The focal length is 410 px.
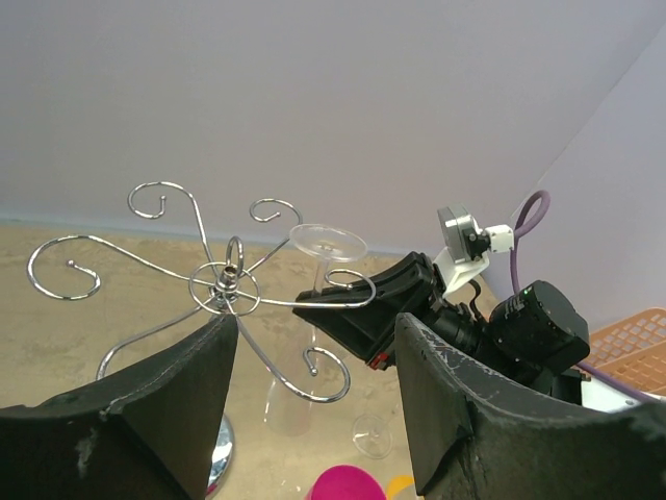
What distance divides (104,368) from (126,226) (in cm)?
31.5

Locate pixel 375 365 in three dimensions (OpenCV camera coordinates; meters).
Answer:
(0.033, 0.099, 0.361)

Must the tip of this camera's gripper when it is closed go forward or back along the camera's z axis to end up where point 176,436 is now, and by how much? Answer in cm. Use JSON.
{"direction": "back", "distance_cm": 5.8}

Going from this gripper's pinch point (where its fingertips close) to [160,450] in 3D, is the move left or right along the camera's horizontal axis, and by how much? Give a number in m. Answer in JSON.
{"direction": "left", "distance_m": 0.028}

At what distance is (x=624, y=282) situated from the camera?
2.662 feet

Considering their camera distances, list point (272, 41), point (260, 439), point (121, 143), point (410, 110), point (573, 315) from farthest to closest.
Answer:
point (410, 110), point (121, 143), point (272, 41), point (260, 439), point (573, 315)

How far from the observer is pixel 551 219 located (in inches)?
38.29

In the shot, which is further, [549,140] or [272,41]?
[549,140]

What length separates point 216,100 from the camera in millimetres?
654

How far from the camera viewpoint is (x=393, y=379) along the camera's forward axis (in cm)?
72.7

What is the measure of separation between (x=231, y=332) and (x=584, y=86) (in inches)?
38.06

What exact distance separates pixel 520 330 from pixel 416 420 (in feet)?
0.868

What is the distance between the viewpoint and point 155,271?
2.321ft

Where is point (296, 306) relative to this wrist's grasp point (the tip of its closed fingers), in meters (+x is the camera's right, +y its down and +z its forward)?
(-0.030, 0.023, 0.220)

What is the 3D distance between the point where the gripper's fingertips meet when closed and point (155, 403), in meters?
0.074

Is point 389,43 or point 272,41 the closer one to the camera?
point 272,41

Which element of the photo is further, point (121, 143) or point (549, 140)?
point (549, 140)

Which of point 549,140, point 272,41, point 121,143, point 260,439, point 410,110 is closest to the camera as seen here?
point 260,439

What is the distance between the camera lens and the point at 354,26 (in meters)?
0.629

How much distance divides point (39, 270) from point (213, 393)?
2.190ft

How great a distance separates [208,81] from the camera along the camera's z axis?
0.629 m

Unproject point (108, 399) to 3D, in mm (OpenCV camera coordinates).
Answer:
(-41, 26, 72)

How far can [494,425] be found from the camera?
58mm

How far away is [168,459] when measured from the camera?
85 millimetres

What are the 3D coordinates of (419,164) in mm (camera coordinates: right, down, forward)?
(174, -191, 863)

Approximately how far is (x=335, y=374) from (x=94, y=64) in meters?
0.598

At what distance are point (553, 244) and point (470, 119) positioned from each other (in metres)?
0.378
